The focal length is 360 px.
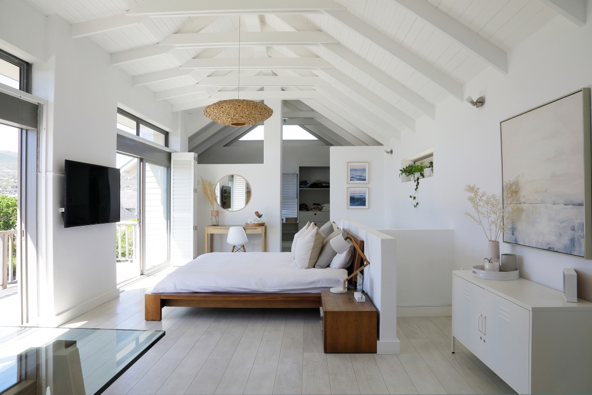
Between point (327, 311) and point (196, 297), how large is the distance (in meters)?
1.46

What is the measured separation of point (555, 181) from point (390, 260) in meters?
1.21

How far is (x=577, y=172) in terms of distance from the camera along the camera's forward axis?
2.10 metres

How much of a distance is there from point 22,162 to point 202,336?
2.29 metres

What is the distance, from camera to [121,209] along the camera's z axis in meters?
5.30

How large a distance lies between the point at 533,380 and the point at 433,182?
2.90 metres

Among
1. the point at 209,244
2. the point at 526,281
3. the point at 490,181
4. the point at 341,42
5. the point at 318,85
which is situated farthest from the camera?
the point at 209,244

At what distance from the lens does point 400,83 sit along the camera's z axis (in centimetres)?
440

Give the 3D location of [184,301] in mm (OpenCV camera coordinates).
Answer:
(-1120, 1043, 3617)

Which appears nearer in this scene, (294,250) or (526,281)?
(526,281)

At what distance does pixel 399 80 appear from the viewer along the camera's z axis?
4.34 m

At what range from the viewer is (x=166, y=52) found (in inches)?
170

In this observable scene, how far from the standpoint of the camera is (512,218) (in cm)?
270

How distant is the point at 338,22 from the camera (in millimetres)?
3779

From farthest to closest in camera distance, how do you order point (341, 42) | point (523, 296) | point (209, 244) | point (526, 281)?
point (209, 244)
point (341, 42)
point (526, 281)
point (523, 296)

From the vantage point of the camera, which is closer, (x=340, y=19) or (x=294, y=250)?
(x=340, y=19)

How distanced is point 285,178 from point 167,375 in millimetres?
6982

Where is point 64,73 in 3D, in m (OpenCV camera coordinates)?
(-2.28, -1.22, 3.55)

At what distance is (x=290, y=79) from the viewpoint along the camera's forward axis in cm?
575

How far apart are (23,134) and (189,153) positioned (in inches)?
132

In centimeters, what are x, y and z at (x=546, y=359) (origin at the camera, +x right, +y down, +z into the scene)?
(131, 85, 189)

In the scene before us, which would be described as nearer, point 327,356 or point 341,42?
point 327,356

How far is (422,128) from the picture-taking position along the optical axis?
4.94 m
